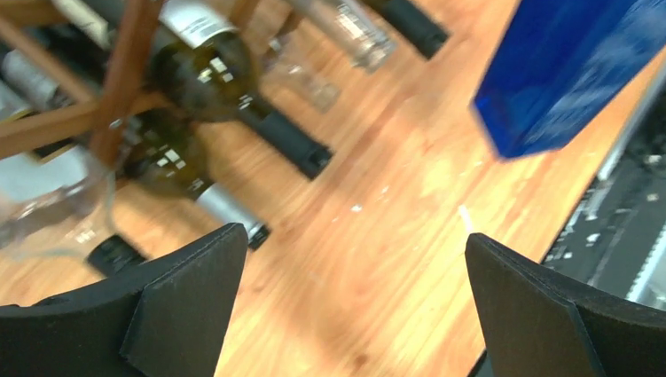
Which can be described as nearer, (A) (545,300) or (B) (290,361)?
(A) (545,300)

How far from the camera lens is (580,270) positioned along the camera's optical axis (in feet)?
1.530

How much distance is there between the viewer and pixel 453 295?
0.449m

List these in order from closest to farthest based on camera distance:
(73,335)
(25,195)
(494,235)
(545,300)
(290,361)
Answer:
1. (73,335)
2. (545,300)
3. (25,195)
4. (290,361)
5. (494,235)

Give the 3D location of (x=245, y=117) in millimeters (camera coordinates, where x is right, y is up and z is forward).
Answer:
(-65, 53, 288)

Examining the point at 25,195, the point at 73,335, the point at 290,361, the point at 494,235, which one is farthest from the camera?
the point at 494,235

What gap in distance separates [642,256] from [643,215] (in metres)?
0.056

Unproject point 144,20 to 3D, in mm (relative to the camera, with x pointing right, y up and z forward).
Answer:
(-110, 98, 229)

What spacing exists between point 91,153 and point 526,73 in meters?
0.302

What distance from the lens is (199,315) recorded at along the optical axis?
0.356 ft

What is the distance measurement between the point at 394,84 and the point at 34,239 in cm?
38.4

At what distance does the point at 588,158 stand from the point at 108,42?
0.546 metres

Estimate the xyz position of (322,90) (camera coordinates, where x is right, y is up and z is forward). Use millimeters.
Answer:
(-10, 98, 384)

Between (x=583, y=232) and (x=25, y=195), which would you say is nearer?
(x=25, y=195)

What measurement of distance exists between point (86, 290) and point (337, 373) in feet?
1.290

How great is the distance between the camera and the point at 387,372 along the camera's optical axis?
0.432 m

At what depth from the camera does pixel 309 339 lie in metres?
0.429

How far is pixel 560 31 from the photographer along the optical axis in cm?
18.5

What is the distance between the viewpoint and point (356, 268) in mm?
443

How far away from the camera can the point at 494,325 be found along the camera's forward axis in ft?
0.376

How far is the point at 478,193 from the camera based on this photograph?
46.8 cm

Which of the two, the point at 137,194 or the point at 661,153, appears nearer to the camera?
the point at 137,194

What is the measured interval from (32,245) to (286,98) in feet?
0.939
